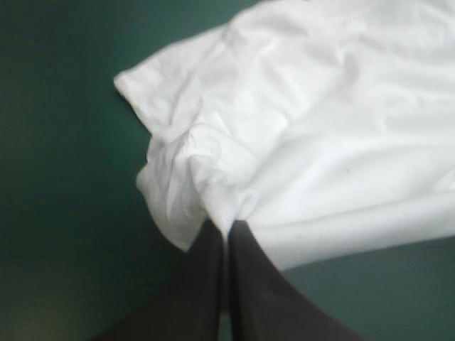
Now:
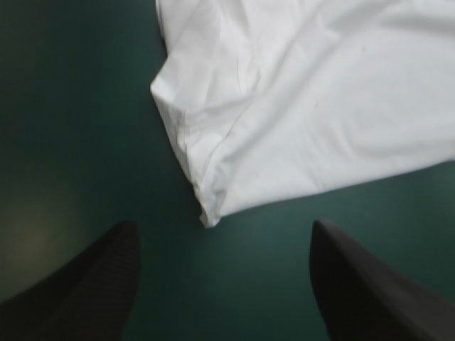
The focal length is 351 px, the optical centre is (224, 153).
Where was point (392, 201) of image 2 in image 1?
out of view
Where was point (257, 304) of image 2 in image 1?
out of view
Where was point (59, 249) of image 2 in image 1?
out of view
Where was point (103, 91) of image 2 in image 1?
out of view
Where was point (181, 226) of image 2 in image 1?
out of view
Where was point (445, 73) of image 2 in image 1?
out of view
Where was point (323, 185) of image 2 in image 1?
out of view
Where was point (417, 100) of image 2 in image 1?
out of view
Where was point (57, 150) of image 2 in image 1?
out of view
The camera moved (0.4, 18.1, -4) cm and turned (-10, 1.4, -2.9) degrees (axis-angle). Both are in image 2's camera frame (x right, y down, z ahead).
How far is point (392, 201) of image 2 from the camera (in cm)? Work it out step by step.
Match in image 1: out of view, so can't triangulate
Depth ≈ 32.9 cm
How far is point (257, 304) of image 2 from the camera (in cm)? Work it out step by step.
Match in image 1: out of view, so can't triangulate
Depth ≈ 30.5 cm
